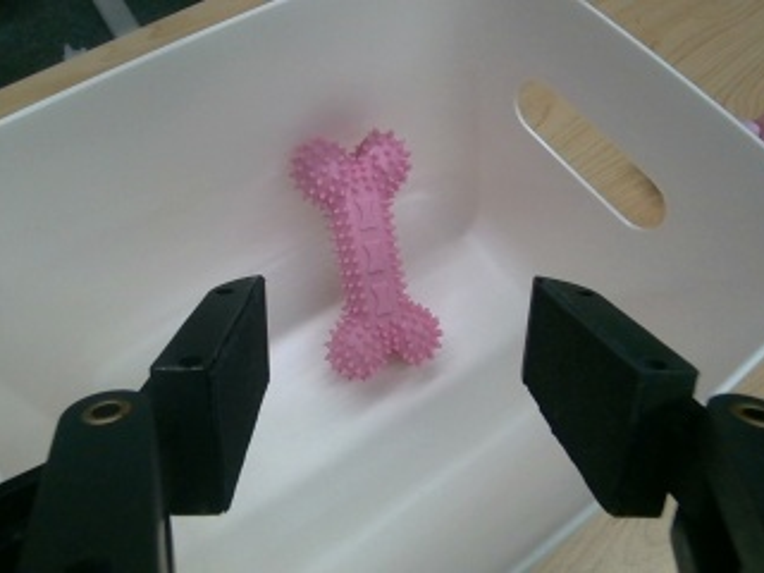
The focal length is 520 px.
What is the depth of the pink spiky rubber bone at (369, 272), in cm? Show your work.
True span: about 10.6 cm
Endpoints: (348, 150), (386, 366)
Span in the image = sqrt((386 - 348)^2 + (366 - 150)^2) = 219 px
Depth = focal length * true span / span in the image = 520 * 10.6 / 219 = 25.2 cm
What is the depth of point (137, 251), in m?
0.236
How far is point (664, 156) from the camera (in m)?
0.183
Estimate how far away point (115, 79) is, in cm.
17.0
